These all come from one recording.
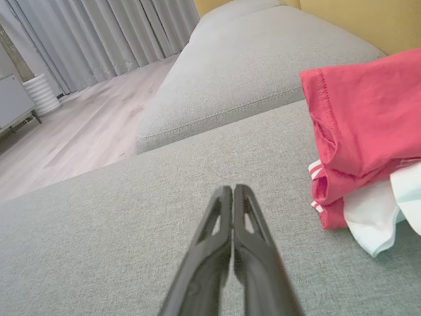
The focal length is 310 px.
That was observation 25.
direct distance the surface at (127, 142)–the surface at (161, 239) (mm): 1466
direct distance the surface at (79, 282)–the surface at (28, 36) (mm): 4179
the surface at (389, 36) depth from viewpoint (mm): 582
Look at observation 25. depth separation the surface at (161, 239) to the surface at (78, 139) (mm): 1792
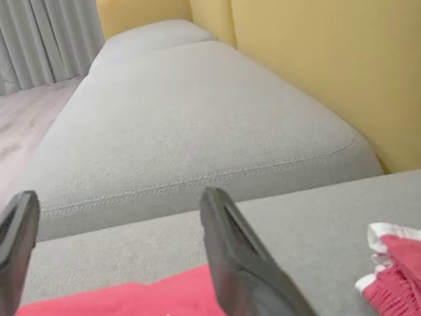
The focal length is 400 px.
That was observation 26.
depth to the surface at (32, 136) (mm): 2057
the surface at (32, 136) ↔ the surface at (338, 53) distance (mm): 1778
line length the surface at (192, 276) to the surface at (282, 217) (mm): 130
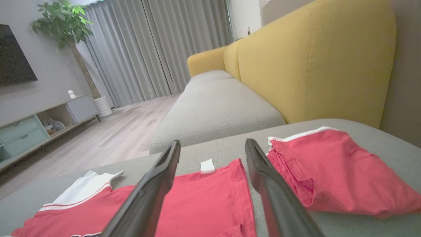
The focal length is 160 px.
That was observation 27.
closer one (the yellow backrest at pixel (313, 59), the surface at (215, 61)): yellow backrest at pixel (313, 59)
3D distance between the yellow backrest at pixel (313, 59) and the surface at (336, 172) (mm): 404
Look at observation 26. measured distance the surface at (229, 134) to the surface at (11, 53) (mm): 3366
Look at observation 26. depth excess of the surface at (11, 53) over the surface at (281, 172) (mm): 2764
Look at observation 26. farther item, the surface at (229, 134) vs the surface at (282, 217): surface at (229, 134)
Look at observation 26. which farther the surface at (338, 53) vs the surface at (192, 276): surface at (338, 53)
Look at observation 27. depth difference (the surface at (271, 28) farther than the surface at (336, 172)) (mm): 501
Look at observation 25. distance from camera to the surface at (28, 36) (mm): 3624
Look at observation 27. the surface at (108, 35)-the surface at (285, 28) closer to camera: surface at (285, 28)
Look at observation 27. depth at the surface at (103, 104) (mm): 2983
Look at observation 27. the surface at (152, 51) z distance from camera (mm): 3314
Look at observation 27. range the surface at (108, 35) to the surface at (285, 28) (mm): 3821
